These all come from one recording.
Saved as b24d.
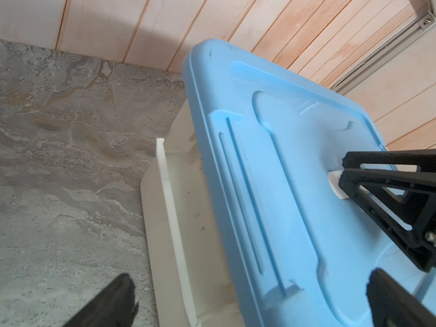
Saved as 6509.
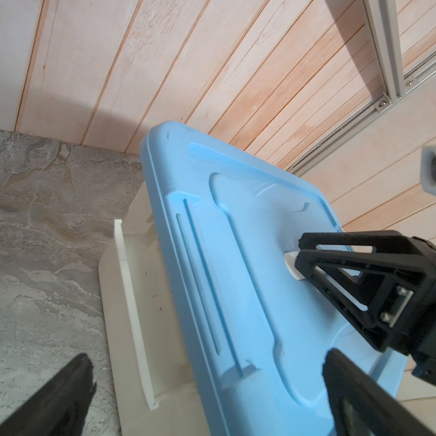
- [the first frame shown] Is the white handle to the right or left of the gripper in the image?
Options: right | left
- right
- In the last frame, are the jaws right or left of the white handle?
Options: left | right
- left
